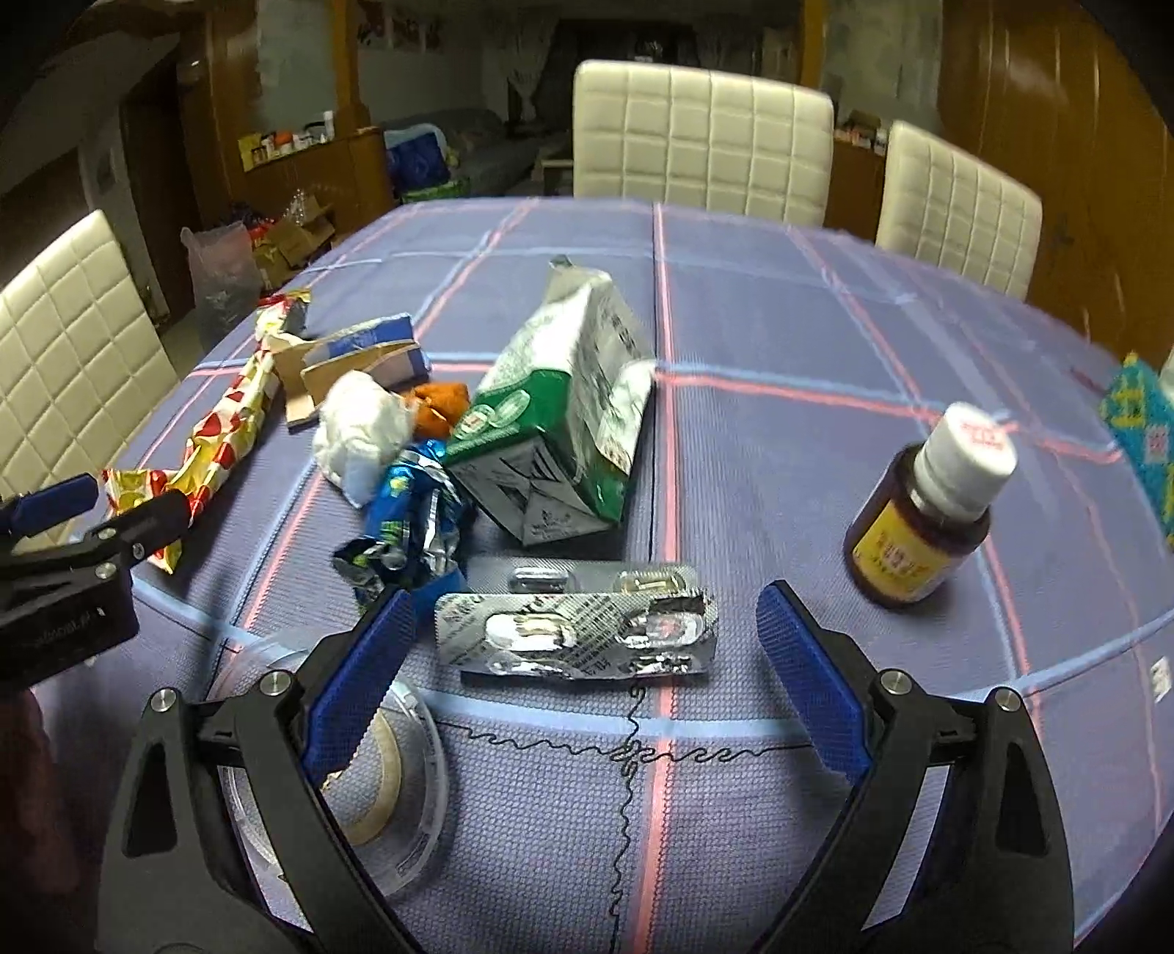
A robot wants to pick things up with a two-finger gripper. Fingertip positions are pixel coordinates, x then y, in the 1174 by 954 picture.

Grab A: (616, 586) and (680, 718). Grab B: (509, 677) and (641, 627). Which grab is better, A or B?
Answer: A

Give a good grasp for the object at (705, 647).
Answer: [[575, 591], [578, 721]]

